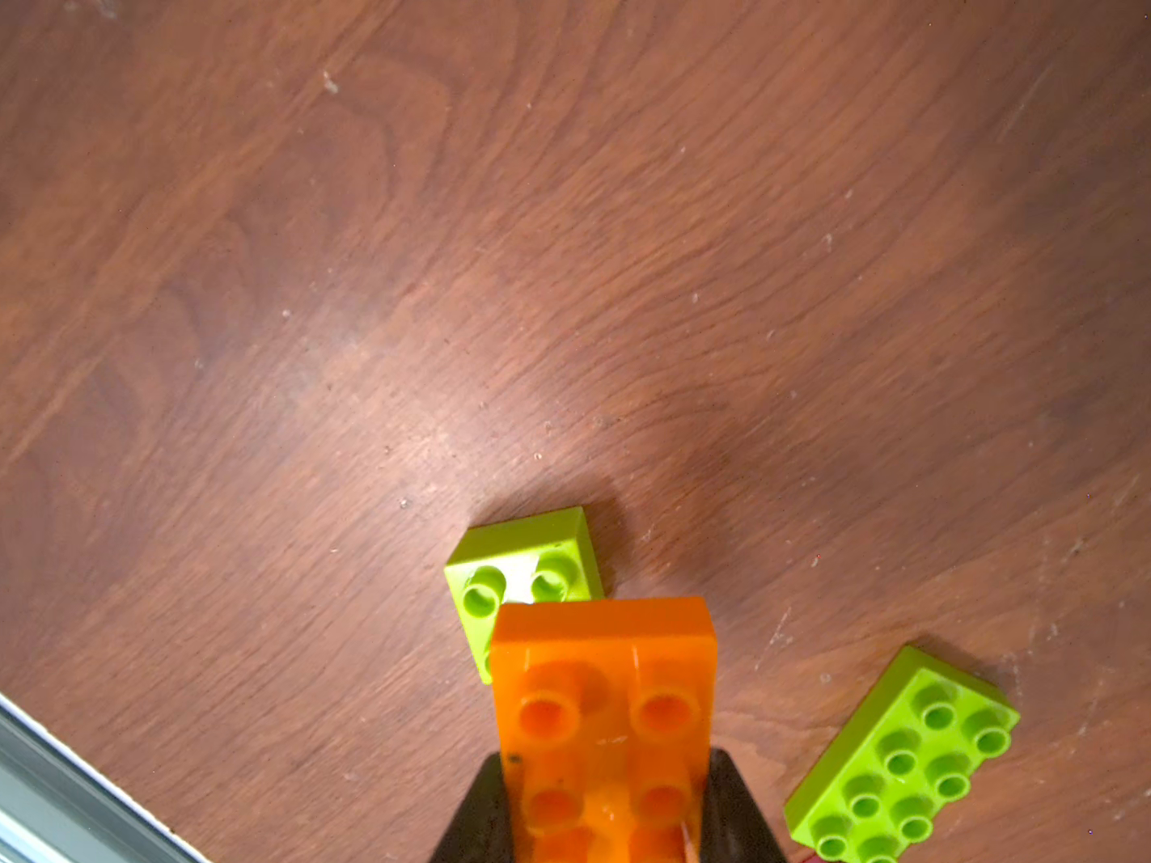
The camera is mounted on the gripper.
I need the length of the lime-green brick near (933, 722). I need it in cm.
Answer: 6.3cm end to end.
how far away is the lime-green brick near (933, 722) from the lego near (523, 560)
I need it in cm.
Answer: roughly 11.2cm
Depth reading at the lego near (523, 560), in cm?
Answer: Roughly 12.6cm.
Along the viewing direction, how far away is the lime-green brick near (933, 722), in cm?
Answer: Maybe 14.0cm.
